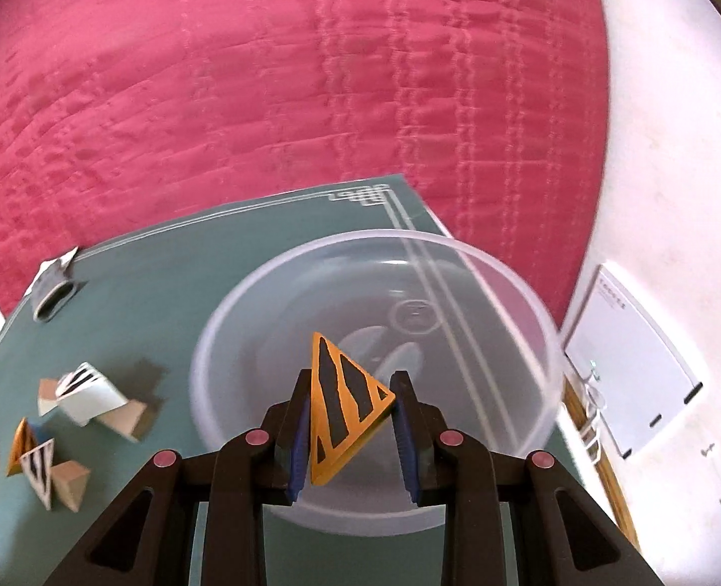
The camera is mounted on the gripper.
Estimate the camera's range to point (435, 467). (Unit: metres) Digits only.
0.069
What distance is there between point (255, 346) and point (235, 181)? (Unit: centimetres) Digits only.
34.3
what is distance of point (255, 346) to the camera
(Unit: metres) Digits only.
0.211
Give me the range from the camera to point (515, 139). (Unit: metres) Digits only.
0.451
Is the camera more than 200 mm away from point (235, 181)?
yes
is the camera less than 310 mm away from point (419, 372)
yes
